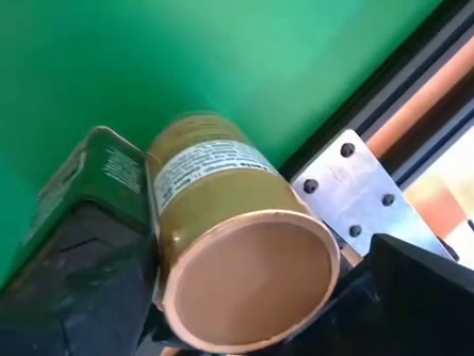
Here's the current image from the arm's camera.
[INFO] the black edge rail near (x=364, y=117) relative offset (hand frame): right 3 inches, up 1 inch, forward 4 inches
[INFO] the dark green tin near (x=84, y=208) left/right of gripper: left
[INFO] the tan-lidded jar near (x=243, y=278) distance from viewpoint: 4 inches
